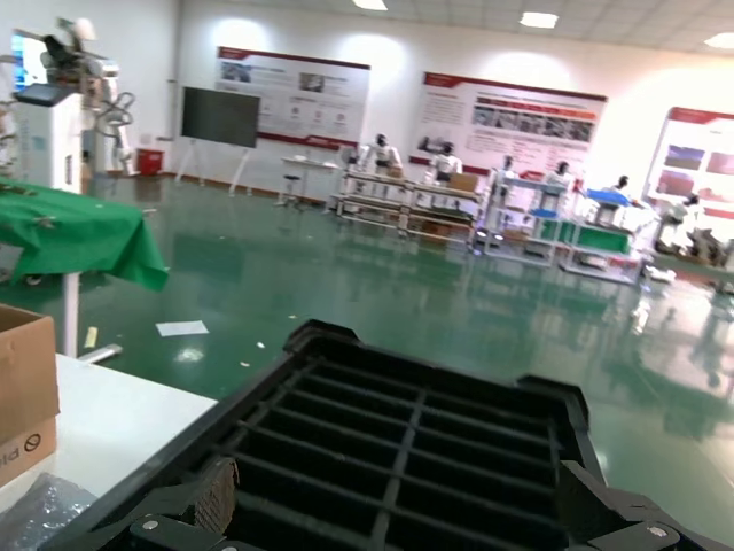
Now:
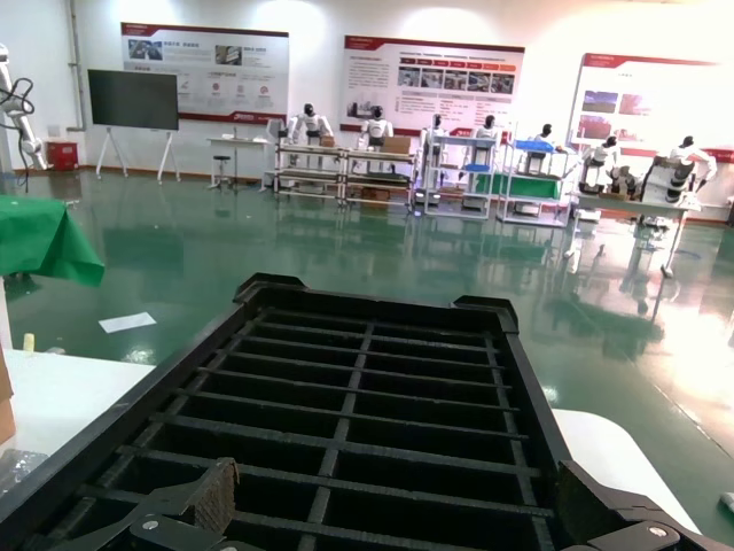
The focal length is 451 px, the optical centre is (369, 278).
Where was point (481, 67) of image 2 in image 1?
[558, 112]
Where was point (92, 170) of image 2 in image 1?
[173, 177]
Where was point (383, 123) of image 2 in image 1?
[453, 159]
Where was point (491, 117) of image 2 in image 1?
[564, 163]
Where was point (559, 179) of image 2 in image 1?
[631, 234]
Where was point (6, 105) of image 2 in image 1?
[108, 115]
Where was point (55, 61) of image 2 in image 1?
[157, 77]
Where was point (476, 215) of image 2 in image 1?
[538, 261]
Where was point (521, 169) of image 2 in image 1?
[591, 219]
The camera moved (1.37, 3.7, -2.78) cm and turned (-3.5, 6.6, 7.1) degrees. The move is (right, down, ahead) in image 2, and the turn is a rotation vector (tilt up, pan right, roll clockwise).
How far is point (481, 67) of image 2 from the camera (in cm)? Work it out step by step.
In image 1: (558, 112)
Lens distortion: small
Corrected for the turn = (558, 112) rotated by (3.5, -6.6, -7.1) degrees = (481, 68)
Shift in y = 68 - 67 = 1 px, too small to triangulate
Depth: about 604.2 cm
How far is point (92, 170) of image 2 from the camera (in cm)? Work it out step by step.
In image 1: (173, 177)
Lens distortion: small
Corrected for the turn = (173, 177) rotated by (3.5, -6.6, -7.1) degrees = (90, 171)
Shift in x = 90 - 92 = -2 px, too small to triangulate
Depth: about 686.8 cm
